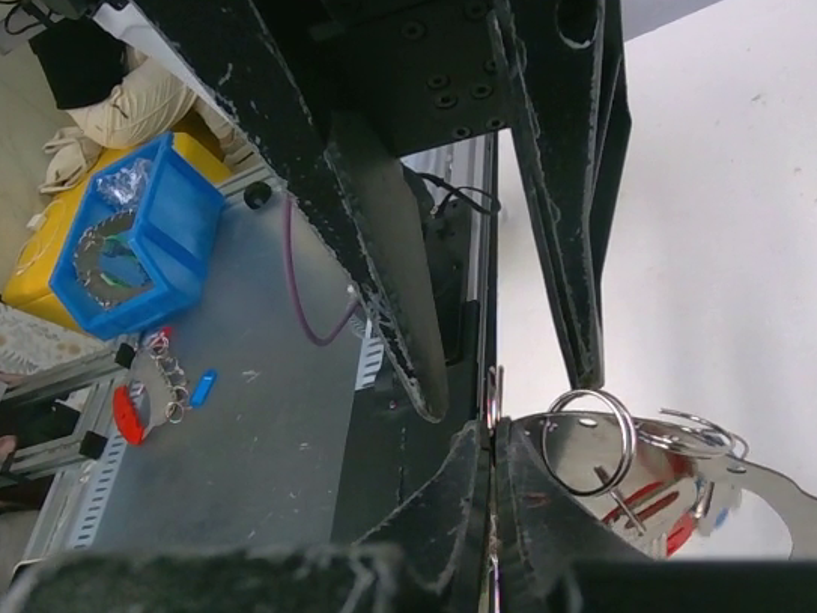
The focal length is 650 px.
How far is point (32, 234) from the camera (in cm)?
245.1
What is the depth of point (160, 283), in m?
0.782
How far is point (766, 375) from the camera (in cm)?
43.8
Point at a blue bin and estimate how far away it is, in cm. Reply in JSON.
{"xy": [178, 211], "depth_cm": 83.5}
